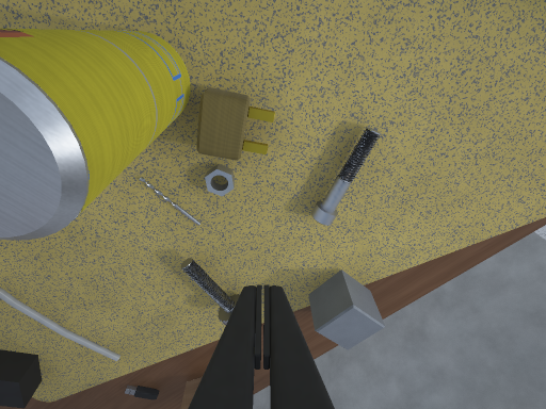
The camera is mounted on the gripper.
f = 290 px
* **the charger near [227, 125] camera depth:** 174 mm.
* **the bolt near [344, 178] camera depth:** 206 mm.
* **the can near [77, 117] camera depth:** 72 mm.
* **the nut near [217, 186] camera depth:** 217 mm.
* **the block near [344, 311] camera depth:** 237 mm.
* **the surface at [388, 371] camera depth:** 551 mm.
